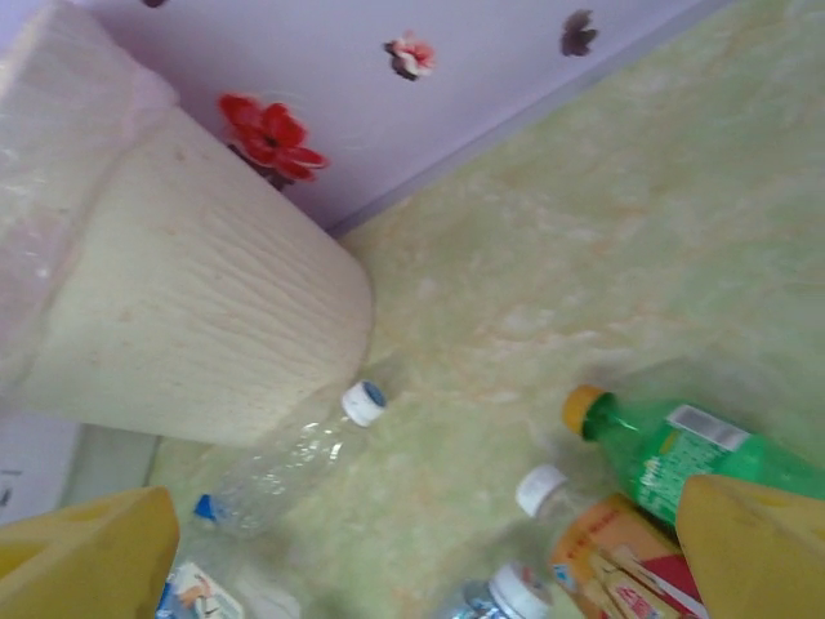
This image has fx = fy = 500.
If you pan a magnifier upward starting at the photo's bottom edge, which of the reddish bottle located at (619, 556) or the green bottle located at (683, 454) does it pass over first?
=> the reddish bottle
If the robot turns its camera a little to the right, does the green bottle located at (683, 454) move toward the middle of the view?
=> yes
